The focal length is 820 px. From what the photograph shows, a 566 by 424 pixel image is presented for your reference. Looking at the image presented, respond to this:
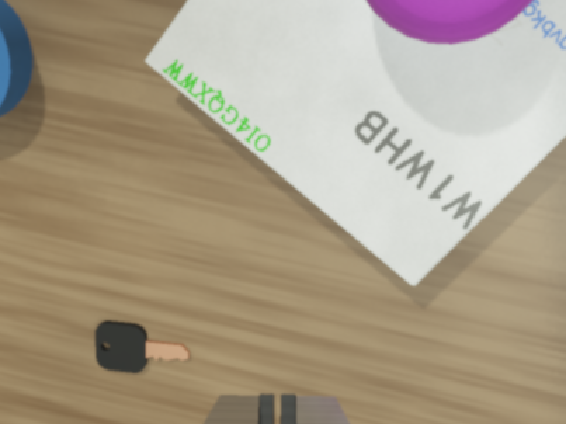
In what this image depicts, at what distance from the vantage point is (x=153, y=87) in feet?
1.013

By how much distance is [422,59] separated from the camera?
0.889ft

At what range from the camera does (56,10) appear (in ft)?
1.004

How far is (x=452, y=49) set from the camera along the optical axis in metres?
0.269

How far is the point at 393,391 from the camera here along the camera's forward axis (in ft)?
1.085

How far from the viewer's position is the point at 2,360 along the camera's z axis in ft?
1.163

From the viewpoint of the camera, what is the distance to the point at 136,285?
334 mm

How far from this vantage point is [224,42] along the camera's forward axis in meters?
0.279

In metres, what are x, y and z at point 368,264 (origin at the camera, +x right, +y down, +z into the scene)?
(0.033, 0.021, 0.317)
